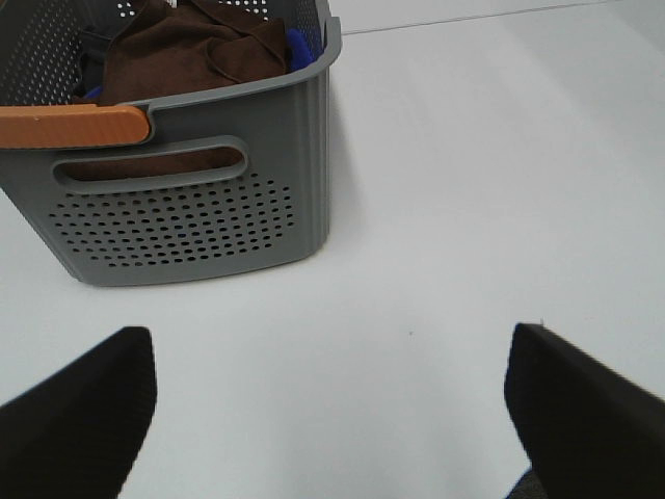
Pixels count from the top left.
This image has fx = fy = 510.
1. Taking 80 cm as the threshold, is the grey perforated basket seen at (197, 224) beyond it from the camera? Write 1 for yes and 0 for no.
0
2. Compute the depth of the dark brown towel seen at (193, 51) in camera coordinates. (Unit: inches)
It's about 19.6 in away.
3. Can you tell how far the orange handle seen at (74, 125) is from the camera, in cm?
Looks like 28.5 cm.
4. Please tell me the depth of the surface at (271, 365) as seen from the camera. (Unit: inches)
Looks like 15.2 in.
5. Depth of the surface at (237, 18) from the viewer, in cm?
55.4 cm.
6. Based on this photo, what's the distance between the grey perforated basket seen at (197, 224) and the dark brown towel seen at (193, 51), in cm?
I get 20.9 cm.
